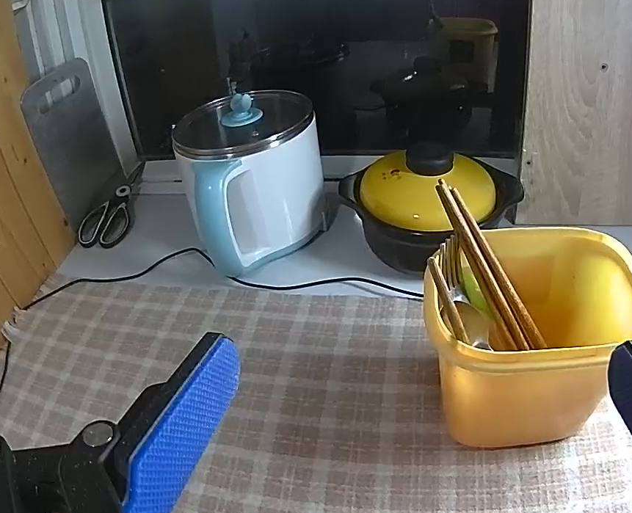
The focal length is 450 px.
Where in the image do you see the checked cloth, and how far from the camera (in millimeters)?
[343, 395], 375 millimeters

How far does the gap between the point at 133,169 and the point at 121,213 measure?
0.355 feet

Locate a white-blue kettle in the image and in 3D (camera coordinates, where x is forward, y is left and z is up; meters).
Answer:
[253, 181], at (0.450, 0.064, 0.074)

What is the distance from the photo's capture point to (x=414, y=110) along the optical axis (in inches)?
22.42

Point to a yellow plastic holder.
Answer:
(535, 357)

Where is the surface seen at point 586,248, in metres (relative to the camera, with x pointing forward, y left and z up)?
(0.282, -0.192, 0.003)

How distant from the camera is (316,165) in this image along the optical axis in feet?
1.668

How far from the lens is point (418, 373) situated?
1.249ft

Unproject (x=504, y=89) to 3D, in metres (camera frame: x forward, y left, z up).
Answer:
(0.522, -0.239, 0.217)

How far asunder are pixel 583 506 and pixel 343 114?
0.536 meters

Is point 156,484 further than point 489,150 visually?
No

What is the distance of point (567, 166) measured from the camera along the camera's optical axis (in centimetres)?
46.1

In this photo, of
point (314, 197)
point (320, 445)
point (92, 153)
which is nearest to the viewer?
point (320, 445)

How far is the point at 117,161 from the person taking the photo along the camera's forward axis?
0.708 meters

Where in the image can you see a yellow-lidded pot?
(429, 203)

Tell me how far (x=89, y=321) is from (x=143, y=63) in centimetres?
38.4

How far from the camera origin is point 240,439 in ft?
1.168

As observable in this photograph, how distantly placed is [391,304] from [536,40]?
0.318m

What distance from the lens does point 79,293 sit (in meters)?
0.524

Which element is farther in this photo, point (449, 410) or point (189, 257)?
point (189, 257)

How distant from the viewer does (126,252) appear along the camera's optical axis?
0.580m
